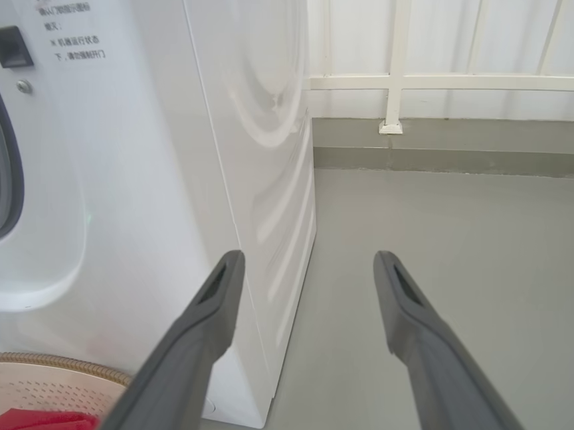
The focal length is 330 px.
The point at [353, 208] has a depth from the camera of 77.6 centimetres.
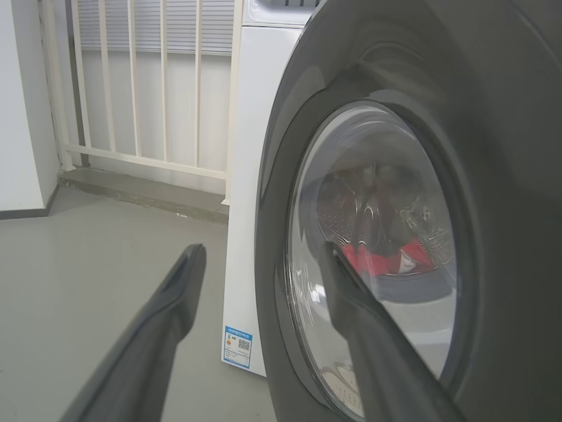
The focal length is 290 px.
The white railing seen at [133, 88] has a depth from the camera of 118.8 centimetres.
